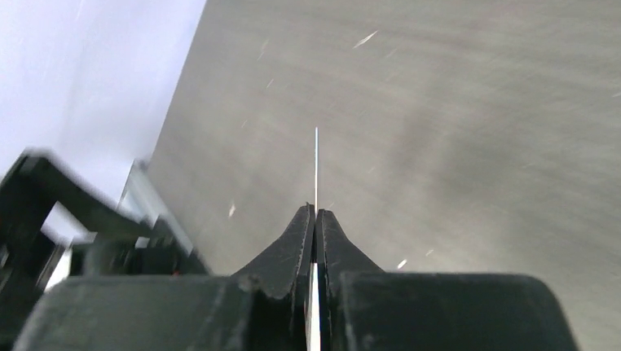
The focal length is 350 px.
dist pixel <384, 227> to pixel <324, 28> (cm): 25.6
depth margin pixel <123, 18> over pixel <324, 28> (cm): 21.8
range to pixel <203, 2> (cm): 68.6
